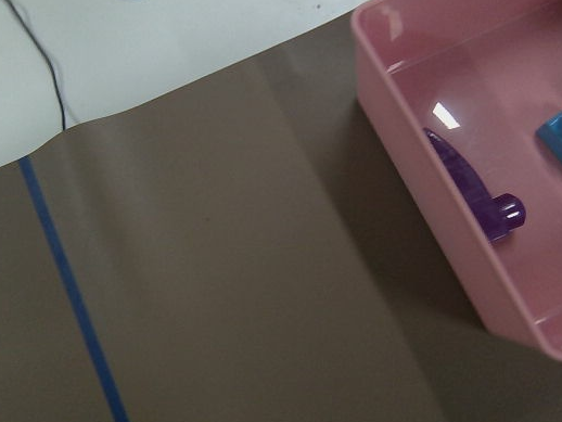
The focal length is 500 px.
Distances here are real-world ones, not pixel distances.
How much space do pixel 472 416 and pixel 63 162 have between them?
1.229ft

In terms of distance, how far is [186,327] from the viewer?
1.260 feet

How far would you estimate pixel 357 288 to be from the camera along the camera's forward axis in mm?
383

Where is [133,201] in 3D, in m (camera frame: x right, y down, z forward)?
(-0.119, -0.008, 0.410)

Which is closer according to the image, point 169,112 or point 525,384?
point 525,384

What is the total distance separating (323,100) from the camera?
1.368ft

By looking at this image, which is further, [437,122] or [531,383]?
[437,122]

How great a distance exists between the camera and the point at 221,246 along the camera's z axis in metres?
0.397

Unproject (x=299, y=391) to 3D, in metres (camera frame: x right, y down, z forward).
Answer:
(0.014, 0.132, 0.368)

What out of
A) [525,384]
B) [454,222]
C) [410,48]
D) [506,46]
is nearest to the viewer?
[454,222]

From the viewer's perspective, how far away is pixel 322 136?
41.0cm

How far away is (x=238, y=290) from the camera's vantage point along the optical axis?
389mm

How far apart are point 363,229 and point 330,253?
0.105 feet

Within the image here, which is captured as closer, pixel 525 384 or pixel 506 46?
pixel 525 384

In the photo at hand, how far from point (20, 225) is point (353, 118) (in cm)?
28.6

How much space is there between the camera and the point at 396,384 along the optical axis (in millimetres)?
365

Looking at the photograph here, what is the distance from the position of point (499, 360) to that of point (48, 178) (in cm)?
38.2

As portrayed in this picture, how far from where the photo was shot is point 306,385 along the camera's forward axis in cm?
36.9

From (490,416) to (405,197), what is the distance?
16.8 cm

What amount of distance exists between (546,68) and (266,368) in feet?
1.069

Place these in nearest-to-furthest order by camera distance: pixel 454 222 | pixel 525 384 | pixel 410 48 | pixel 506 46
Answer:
pixel 454 222
pixel 525 384
pixel 410 48
pixel 506 46

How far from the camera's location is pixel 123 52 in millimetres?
560

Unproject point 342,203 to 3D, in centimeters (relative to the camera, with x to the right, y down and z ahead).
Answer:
(4.8, -0.6, 39.8)
